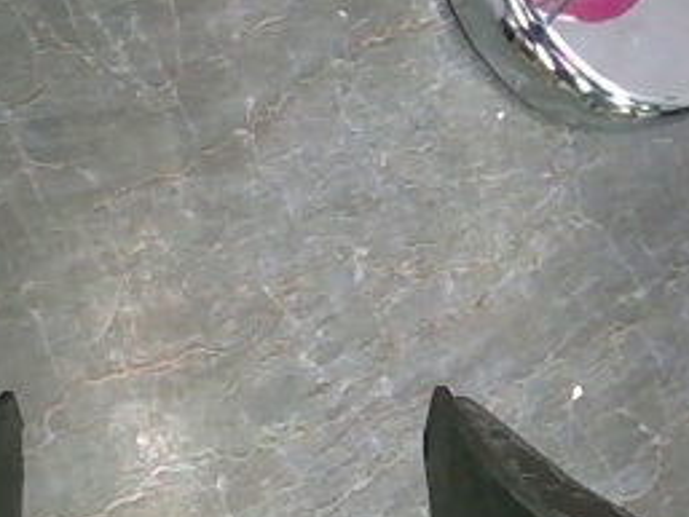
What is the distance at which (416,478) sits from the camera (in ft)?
1.21

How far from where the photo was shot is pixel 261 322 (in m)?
0.34

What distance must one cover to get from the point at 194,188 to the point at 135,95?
3.1 cm

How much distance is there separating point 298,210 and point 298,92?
0.112 feet

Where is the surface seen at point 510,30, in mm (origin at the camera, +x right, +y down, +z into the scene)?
(49, -69, 358)

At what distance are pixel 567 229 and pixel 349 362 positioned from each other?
0.09m

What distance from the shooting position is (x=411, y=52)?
0.35 m

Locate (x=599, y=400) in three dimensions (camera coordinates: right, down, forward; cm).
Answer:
(8.5, 4.8, 39.9)

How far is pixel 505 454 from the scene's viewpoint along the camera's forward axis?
0.398 feet

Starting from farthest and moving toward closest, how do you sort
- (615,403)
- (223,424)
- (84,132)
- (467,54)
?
(615,403)
(467,54)
(223,424)
(84,132)

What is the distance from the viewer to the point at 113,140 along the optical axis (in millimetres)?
313

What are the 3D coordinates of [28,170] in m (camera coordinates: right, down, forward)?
(-0.084, -0.023, 0.302)

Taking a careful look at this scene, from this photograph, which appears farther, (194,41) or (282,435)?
(282,435)

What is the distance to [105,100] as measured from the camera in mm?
311

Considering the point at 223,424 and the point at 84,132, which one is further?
the point at 223,424

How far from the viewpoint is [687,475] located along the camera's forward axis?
0.42 metres

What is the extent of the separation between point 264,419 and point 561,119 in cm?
13.7

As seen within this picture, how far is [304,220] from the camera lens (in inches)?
13.47

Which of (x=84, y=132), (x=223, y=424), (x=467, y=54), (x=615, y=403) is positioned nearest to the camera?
(x=84, y=132)

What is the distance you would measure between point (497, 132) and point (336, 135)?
5.7cm

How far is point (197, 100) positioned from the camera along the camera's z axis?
0.32m
